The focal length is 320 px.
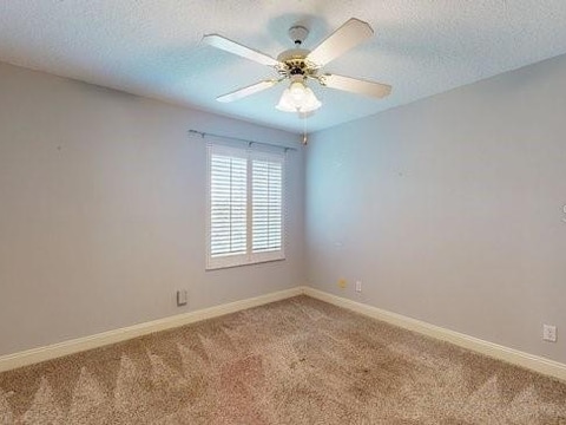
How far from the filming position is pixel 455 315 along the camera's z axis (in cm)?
295

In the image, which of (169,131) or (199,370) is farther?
(169,131)

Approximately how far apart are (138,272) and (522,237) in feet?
11.4

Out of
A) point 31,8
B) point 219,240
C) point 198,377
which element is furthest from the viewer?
point 219,240

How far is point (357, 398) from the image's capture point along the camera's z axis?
213 centimetres

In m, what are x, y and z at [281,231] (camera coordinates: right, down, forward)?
(-0.02, 0.27, 4.39)

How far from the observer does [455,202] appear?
2.97 metres

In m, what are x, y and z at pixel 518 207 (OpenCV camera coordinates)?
(1.92, -0.04, 2.55)

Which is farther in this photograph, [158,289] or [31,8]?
[158,289]

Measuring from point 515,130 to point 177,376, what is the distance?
3305 mm

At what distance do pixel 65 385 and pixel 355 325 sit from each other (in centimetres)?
257

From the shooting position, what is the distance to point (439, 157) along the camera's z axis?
10.2 feet

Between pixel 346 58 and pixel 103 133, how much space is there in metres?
2.26

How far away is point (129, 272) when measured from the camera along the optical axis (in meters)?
3.18

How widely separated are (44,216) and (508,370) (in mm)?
3943

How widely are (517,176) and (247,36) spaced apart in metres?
2.36

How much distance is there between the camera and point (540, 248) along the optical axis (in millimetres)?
2424

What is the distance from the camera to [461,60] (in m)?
2.41

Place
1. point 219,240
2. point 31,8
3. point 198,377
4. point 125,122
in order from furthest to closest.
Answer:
point 219,240 → point 125,122 → point 198,377 → point 31,8

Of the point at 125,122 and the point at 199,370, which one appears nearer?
the point at 199,370

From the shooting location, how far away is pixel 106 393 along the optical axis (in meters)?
2.24

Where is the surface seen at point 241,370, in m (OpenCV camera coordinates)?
(-0.33, 1.23, 2.53)

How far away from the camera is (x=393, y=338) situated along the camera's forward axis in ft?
10.1
